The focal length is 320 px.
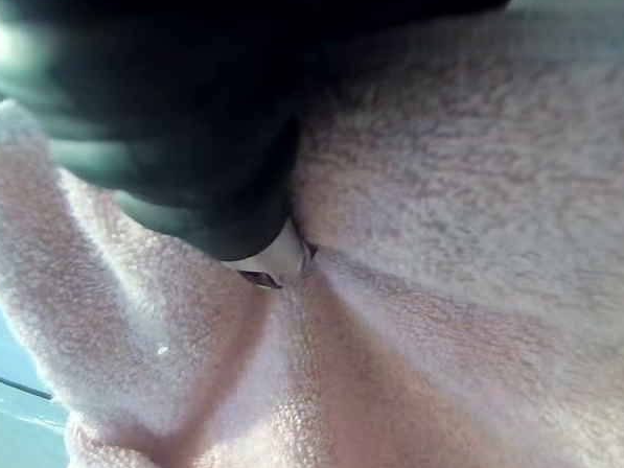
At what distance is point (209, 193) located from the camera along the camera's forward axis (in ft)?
0.223

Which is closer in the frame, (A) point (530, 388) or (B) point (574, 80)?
(B) point (574, 80)

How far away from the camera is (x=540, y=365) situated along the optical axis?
0.100 m

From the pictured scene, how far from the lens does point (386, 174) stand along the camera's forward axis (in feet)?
0.293

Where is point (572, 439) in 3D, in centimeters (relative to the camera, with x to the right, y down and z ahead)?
(8.8, 6.9, 10.5)

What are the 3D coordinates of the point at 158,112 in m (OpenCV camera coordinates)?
(-0.025, -0.020, 0.051)

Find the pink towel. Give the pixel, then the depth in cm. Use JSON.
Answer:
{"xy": [439, 247], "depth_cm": 9.2}

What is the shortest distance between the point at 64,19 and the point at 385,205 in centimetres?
7.6

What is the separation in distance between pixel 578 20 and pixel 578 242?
0.174 ft

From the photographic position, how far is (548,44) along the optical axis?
70 mm

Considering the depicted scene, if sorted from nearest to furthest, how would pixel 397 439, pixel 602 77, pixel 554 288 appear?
1. pixel 602 77
2. pixel 554 288
3. pixel 397 439

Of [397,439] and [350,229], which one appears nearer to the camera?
[350,229]

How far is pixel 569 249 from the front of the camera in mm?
89

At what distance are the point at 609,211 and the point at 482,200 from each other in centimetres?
2.9

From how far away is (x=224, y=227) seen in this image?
0.253 feet

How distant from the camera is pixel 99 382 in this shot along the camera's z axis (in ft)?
0.292

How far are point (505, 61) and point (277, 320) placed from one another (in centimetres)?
9.1

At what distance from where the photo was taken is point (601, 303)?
0.093 m
